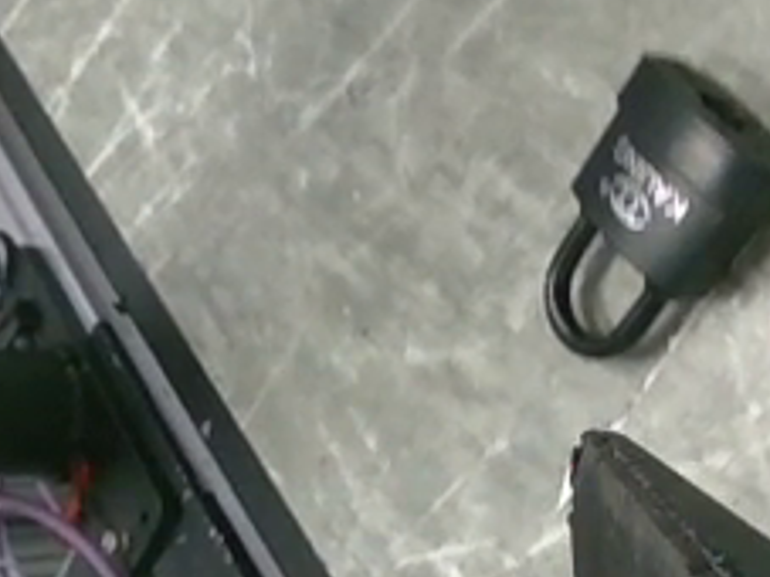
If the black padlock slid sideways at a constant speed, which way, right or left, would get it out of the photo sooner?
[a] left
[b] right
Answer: b
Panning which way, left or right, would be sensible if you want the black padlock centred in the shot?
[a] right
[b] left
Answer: a
